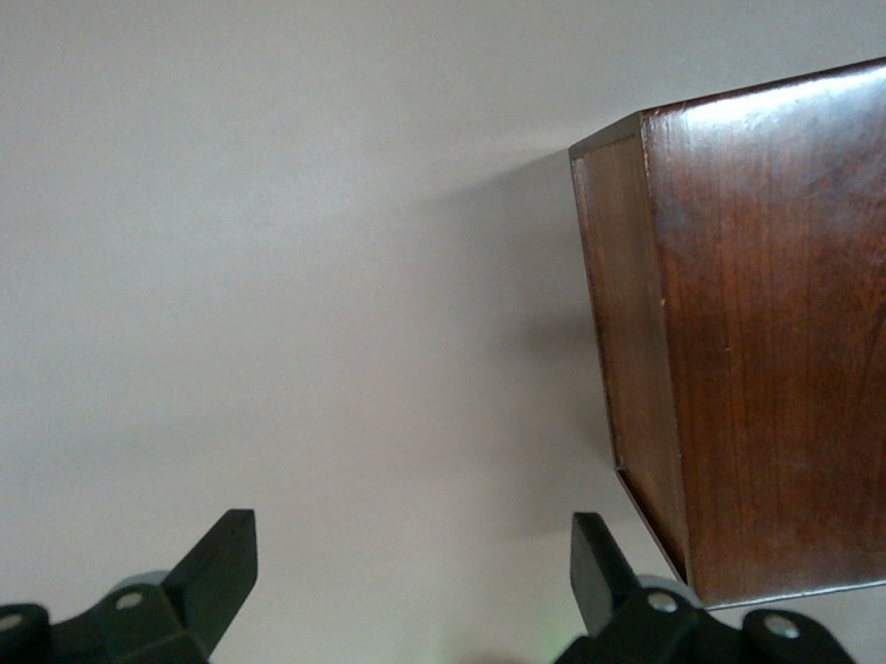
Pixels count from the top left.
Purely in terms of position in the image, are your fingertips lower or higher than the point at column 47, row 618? Higher
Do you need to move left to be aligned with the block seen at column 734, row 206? No
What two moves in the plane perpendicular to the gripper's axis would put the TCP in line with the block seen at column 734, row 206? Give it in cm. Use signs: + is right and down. (18.0, -12.6)
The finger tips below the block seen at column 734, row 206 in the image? Yes
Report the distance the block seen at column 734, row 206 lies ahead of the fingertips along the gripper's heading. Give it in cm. 16.4
